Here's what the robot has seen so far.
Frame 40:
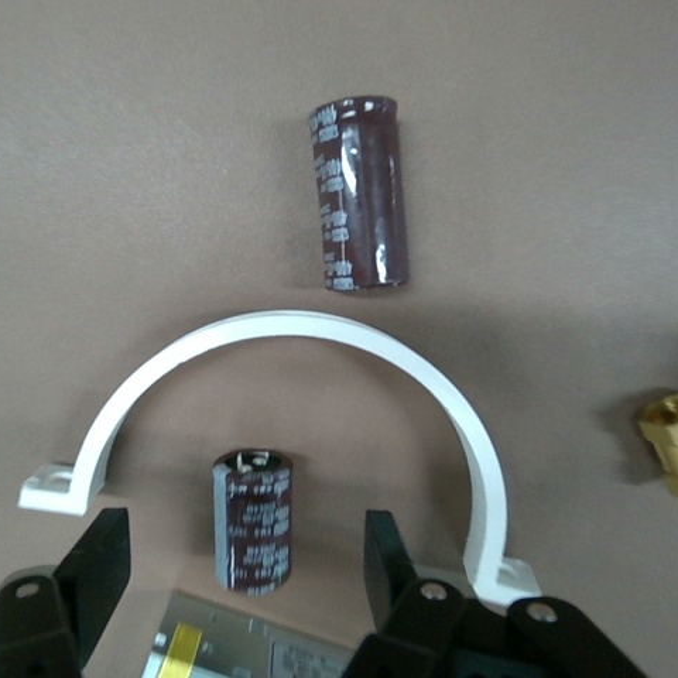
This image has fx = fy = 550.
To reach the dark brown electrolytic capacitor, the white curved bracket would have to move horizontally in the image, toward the right.
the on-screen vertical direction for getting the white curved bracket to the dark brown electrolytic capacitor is up
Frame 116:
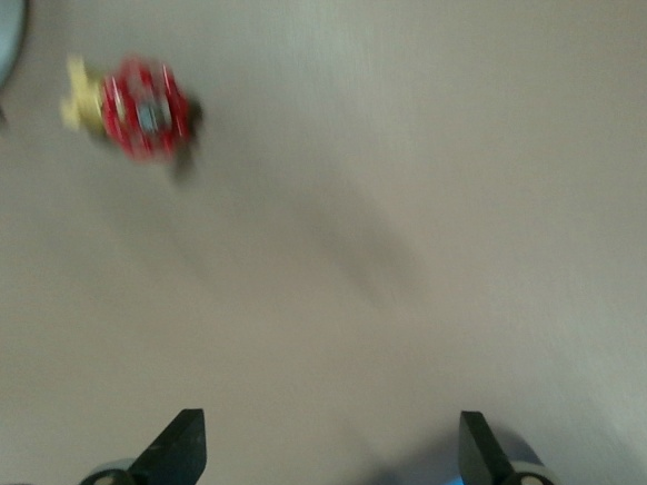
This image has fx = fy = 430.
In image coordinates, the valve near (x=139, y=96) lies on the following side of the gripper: left.
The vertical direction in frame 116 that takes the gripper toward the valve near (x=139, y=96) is up.
